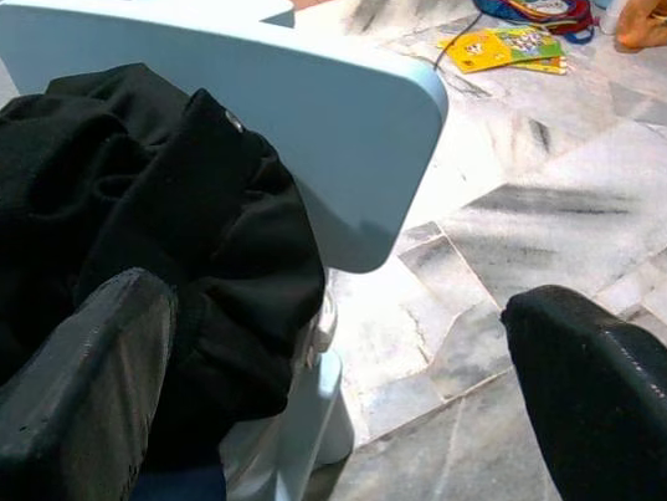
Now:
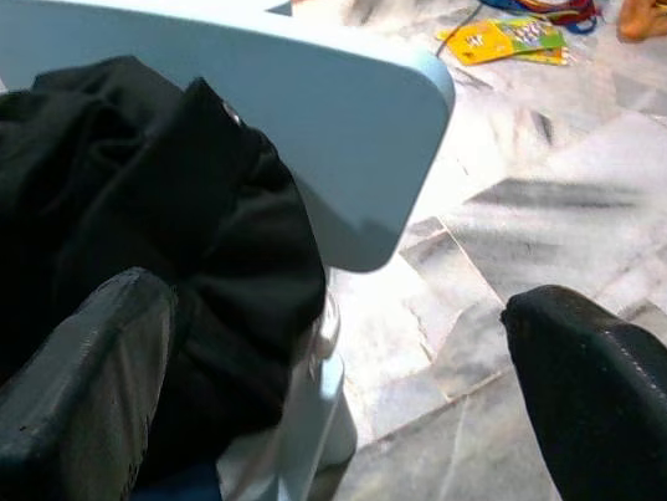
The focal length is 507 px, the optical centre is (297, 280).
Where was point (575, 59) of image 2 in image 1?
[573, 67]
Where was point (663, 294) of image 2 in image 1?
[657, 299]
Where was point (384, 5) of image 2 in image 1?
[385, 13]
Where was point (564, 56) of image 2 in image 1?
[562, 65]
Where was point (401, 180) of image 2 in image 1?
[397, 185]
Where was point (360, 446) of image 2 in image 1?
[357, 446]
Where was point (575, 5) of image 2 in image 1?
[573, 15]
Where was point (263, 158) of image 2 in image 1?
[265, 162]
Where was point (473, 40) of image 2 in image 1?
[473, 48]
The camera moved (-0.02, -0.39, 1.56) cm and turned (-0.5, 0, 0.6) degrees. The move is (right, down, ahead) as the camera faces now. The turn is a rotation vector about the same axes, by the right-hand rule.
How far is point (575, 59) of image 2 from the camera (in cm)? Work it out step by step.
Match in image 1: (573, 67)
Lens distortion: small
Without the rotation = (573, 67) rotated by (0.5, 0, -0.6) degrees = (572, 59)
Shift in x = 572 - 575 = -3 px, too small to triangulate
Estimated depth ~ 126.3 cm
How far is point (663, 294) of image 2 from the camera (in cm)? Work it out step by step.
Match in image 1: (657, 299)
Lens distortion: small
Without the rotation = (657, 299) rotated by (0.5, 0, -0.6) degrees = (657, 291)
Shift in x = 657 - 663 = -6 px, too small to triangulate
Estimated depth ~ 87.9 cm
